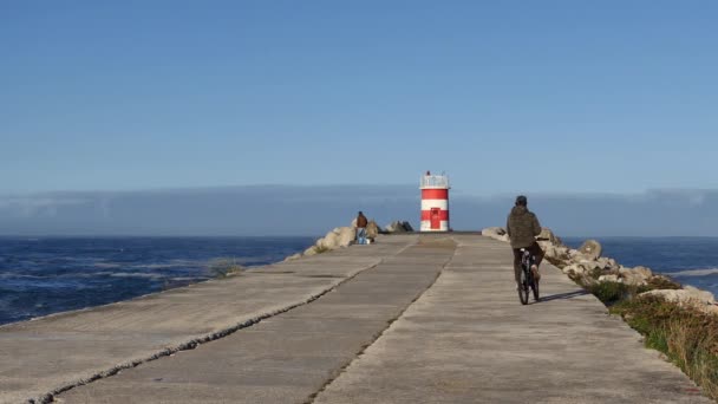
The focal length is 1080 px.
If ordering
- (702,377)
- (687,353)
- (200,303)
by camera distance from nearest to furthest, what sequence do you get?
(702,377) < (687,353) < (200,303)

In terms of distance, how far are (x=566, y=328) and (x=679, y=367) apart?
3.03 m

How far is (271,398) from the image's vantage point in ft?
25.1

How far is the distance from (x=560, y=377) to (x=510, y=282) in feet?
36.0

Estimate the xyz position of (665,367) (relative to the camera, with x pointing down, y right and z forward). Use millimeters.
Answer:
(1399, 2585, 9094)

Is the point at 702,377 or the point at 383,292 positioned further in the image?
the point at 383,292

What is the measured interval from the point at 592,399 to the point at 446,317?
5.77m

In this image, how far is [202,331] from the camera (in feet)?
38.7

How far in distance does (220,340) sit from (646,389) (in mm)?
4594

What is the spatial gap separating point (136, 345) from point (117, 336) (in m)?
0.91

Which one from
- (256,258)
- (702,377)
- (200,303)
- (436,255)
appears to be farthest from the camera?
(256,258)

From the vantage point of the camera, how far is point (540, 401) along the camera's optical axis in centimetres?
762

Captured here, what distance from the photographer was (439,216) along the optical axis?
53000 millimetres

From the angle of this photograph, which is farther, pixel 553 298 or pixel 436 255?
pixel 436 255

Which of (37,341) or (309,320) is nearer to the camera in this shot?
(37,341)

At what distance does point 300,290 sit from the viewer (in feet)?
59.0

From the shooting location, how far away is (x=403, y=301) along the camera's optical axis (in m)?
15.8

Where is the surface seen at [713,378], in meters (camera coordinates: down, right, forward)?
(1.48, 2.97, 9.02)

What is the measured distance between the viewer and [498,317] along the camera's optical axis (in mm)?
13539

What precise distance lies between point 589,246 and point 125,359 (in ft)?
112

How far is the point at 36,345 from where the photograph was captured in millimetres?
10453

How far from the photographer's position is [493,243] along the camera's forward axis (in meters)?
38.5

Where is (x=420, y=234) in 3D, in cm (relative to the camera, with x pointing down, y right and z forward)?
(150, 286, 4966)
